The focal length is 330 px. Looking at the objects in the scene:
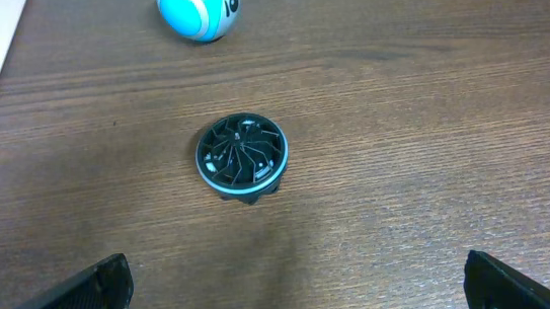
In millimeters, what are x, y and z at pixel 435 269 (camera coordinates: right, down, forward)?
(85, 62, 171)

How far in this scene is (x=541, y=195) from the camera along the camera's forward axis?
7.39 inches

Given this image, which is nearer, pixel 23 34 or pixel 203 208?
pixel 203 208

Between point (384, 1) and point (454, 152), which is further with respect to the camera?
point (384, 1)

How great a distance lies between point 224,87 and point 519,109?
0.208 metres

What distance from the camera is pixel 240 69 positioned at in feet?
0.819

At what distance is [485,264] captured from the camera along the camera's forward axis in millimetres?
81

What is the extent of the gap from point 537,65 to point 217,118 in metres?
0.242

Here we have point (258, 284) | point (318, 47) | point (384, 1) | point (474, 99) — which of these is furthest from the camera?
point (384, 1)

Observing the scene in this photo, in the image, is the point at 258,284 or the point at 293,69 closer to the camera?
the point at 258,284

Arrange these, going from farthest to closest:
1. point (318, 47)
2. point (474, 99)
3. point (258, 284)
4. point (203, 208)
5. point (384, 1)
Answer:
point (384, 1), point (318, 47), point (474, 99), point (203, 208), point (258, 284)

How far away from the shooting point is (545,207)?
0.184m

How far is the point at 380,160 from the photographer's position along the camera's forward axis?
0.674 feet

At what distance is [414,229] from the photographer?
0.600 feet

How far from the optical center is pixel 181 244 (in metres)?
0.187

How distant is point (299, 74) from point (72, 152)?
16.4cm

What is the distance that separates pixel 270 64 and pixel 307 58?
2.9 centimetres

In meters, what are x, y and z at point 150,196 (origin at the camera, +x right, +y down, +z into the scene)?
(-0.075, 0.025, 0.203)

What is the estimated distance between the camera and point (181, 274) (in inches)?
7.05

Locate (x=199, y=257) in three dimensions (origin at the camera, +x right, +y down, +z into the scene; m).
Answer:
(-0.042, 0.057, 0.183)

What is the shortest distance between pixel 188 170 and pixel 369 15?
0.642 ft

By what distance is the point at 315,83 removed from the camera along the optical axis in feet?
0.784

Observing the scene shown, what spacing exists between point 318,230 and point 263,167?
0.156ft
